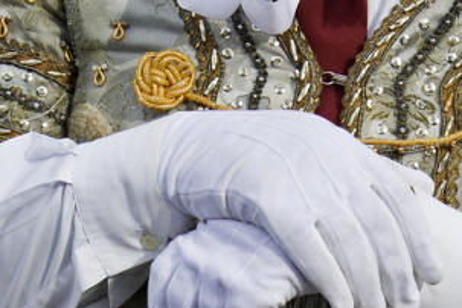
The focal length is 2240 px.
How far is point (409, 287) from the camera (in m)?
1.450
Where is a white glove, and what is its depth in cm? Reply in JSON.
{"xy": [308, 200], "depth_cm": 140.4}
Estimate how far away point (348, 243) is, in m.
1.409
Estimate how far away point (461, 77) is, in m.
1.576
